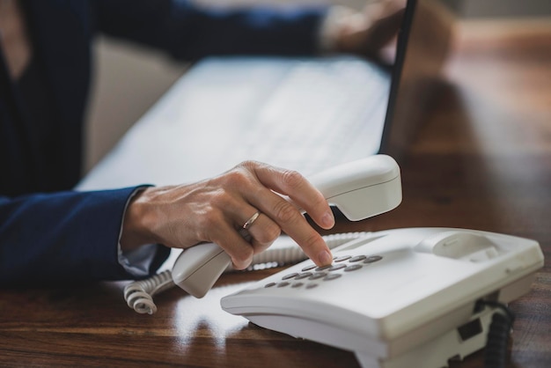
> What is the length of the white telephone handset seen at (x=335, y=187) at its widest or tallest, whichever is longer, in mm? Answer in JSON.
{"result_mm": 197}
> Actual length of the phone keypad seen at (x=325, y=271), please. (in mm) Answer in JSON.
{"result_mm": 89}
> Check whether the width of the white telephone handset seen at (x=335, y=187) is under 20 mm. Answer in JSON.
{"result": false}
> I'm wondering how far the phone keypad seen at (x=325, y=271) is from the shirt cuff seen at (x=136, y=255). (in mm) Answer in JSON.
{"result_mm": 207}
